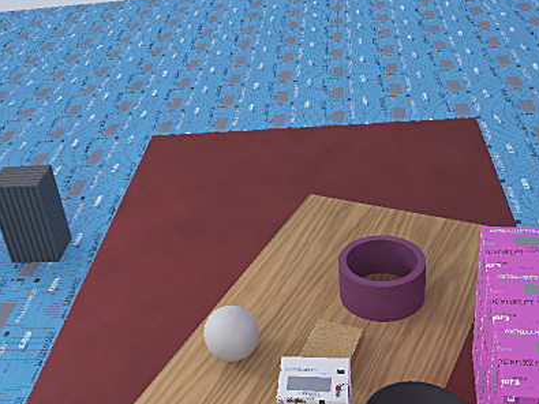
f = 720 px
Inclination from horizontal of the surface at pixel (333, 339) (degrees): 0
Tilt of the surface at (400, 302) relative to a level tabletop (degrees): 90
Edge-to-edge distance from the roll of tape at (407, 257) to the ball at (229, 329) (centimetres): 10.8
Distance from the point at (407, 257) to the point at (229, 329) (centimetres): 22.8
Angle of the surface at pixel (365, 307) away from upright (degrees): 0
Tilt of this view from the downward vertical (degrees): 58
